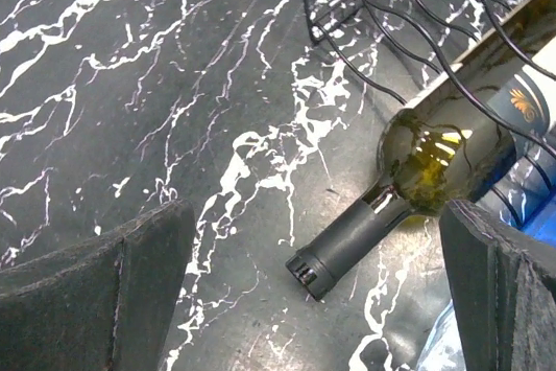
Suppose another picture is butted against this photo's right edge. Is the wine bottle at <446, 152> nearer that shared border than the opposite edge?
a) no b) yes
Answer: b
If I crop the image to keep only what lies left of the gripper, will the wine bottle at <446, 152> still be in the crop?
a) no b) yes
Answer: a
